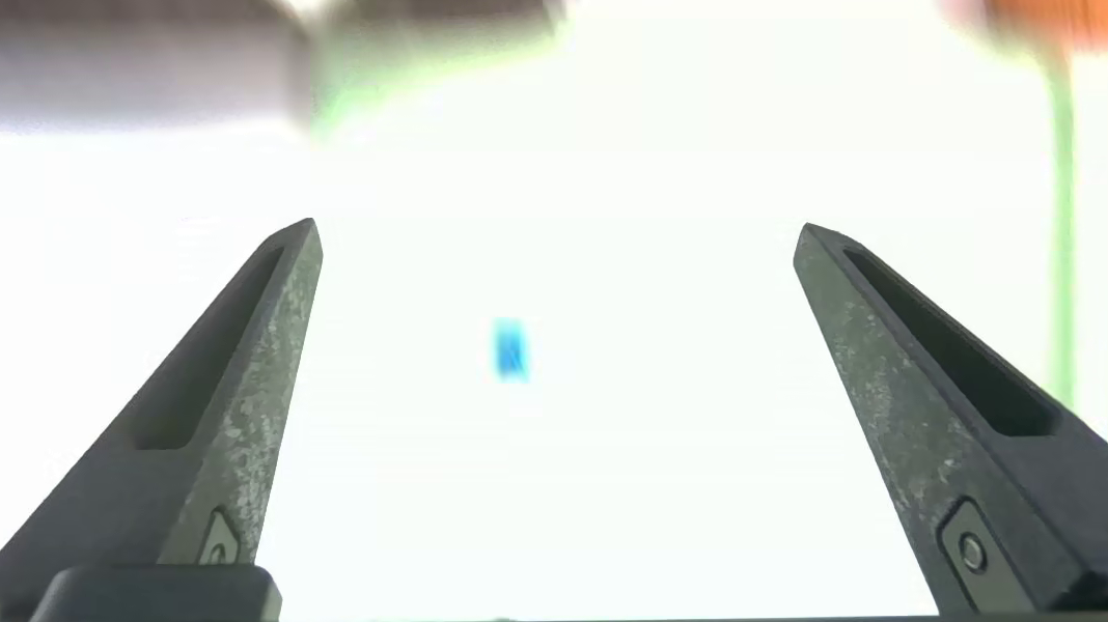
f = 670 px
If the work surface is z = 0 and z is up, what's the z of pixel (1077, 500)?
Approx. 23.7 cm.
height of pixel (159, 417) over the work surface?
Approx. 20.8 cm.
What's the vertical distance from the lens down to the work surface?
Approx. 29.1 cm.
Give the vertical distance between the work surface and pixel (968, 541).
Approx. 22.7 cm.
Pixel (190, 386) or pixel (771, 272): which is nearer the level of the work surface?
Pixel (771, 272).
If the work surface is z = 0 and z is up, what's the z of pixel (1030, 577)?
Approx. 23.6 cm.
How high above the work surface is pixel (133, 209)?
Approx. 0.0 cm.
